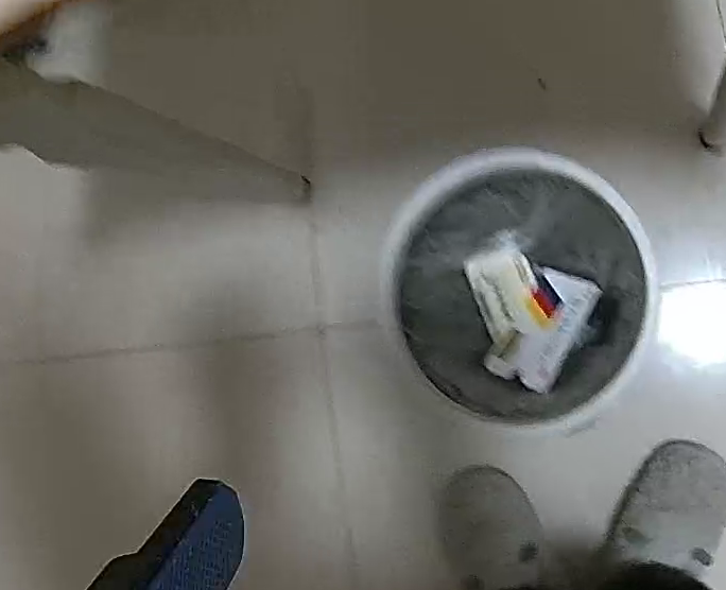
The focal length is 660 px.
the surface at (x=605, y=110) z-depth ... 82.2 cm
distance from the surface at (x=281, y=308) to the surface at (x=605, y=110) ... 52.4 cm
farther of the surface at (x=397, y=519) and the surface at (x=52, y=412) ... The surface at (x=52, y=412)
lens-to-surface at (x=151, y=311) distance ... 100.0 cm
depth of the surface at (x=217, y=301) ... 96.6 cm
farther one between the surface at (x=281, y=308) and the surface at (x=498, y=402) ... The surface at (x=281, y=308)
